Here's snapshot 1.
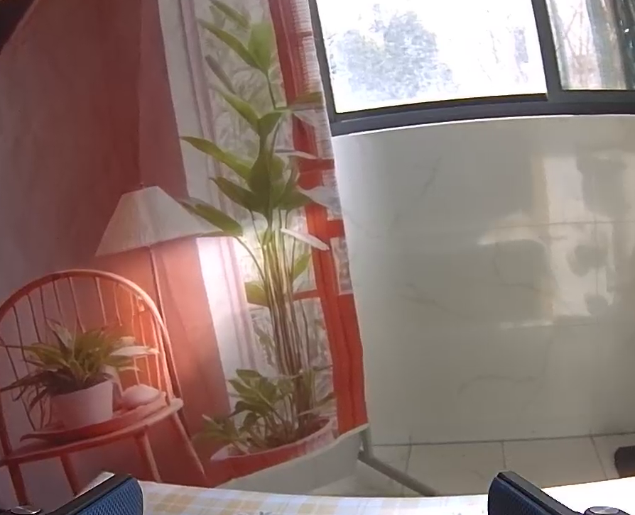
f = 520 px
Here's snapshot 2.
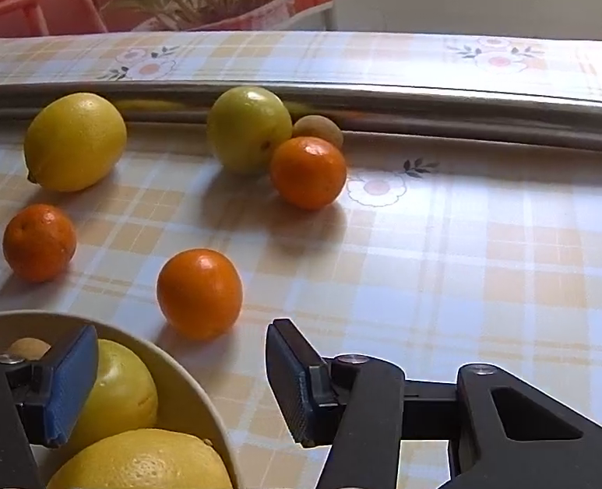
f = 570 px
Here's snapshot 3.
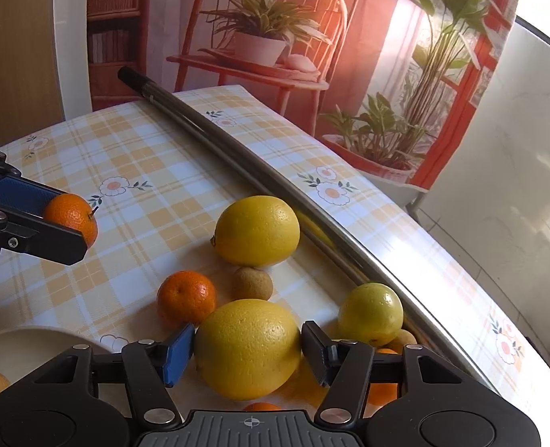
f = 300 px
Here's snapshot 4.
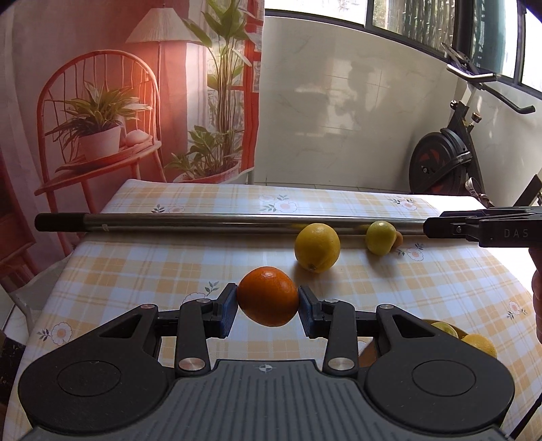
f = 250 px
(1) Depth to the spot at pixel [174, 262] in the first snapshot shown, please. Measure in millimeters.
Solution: 1128 millimeters from the camera.
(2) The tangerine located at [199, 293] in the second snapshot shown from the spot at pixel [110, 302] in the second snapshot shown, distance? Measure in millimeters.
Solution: roughly 61 millimeters
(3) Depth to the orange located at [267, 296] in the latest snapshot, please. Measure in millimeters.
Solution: 130 millimeters.
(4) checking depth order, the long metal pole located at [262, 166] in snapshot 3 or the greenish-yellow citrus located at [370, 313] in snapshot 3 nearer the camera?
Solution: The greenish-yellow citrus is closer to the camera.
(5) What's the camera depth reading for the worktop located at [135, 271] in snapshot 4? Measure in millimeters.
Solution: Looks like 285 millimeters.
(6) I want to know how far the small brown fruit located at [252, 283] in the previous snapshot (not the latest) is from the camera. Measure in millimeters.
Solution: Approximately 199 millimeters.
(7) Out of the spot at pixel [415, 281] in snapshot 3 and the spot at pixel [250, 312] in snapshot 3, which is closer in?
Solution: Looks like the spot at pixel [250, 312] in snapshot 3.
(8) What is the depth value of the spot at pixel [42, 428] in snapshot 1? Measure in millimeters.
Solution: Depth: 987 millimeters.
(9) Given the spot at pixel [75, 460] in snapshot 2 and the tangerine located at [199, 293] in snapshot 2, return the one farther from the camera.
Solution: The tangerine located at [199, 293] in snapshot 2, by depth.
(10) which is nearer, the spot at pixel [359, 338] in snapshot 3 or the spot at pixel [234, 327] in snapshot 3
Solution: That would be the spot at pixel [234, 327] in snapshot 3.
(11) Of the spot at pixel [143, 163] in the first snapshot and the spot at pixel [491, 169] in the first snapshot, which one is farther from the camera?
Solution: The spot at pixel [491, 169] in the first snapshot, by depth.
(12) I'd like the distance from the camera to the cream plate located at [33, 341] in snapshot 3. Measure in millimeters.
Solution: Roughly 128 millimeters from the viewpoint.
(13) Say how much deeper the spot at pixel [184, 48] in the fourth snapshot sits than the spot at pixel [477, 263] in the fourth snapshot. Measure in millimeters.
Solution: Around 331 millimeters deeper.
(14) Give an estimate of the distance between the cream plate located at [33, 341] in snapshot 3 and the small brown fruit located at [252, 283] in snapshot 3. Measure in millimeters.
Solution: Somewhere around 152 millimeters.
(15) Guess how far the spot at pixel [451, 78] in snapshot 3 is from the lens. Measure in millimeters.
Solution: About 725 millimeters.
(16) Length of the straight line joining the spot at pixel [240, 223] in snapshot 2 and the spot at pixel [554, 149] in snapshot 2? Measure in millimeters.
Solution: Best guess: 184 millimeters.
